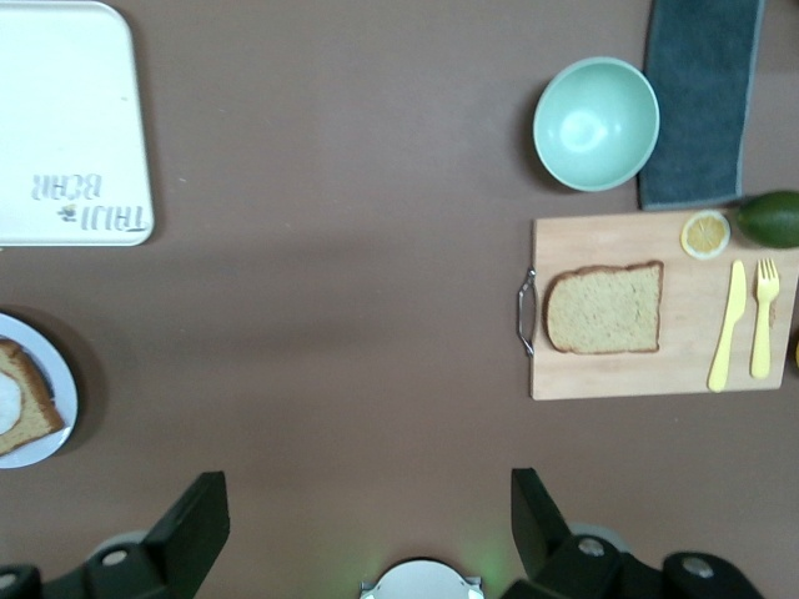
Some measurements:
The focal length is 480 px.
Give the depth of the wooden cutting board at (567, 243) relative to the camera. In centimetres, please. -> approx. 58.3 centimetres
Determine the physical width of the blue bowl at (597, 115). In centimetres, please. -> approx. 13.1 centimetres
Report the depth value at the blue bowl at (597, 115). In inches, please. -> approx. 21.4 inches
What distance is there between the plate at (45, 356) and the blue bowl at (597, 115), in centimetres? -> approx. 72.5 centimetres
